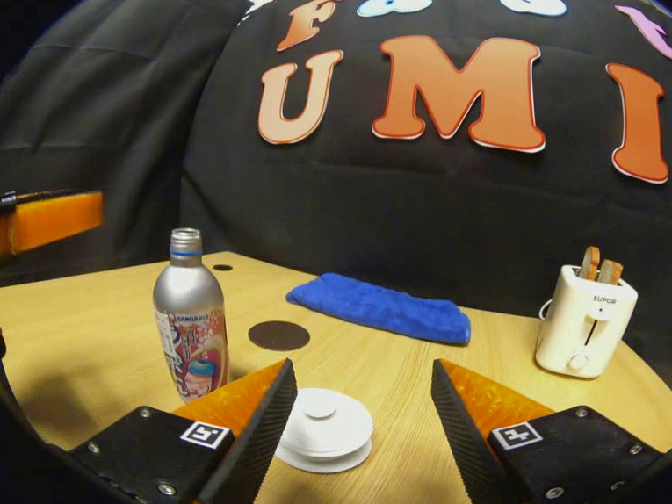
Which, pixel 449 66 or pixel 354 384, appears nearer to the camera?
pixel 354 384

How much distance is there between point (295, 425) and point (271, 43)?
3.619ft

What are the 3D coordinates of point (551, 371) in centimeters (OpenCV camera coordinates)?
(31.1, 20.9, 28.7)

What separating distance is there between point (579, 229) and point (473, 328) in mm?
300

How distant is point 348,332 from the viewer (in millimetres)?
447

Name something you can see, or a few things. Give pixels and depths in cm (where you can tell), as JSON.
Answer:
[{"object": "white teacup", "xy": [323, 431], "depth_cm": 16.2}, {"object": "dark round coaster", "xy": [278, 335], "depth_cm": 41.1}, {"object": "wooden table", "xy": [88, 333]}, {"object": "folded blue cloth", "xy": [381, 306], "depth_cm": 51.2}, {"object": "silver water bottle", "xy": [191, 328]}, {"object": "white toaster", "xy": [585, 320], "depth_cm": 24.2}]

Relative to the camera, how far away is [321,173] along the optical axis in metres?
0.652

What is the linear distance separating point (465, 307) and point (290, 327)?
1.227 ft

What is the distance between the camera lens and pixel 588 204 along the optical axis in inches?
13.67

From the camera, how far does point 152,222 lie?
86.6 centimetres

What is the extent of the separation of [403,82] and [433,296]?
54.8 centimetres

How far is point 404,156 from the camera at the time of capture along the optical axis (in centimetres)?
53.9

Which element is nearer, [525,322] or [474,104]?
[474,104]

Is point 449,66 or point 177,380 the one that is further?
point 449,66

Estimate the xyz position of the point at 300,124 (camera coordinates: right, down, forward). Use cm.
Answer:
(-9.9, -37.5, 65.8)

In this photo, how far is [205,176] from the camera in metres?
0.899

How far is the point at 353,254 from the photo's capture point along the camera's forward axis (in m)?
0.655

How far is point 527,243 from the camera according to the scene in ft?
1.457
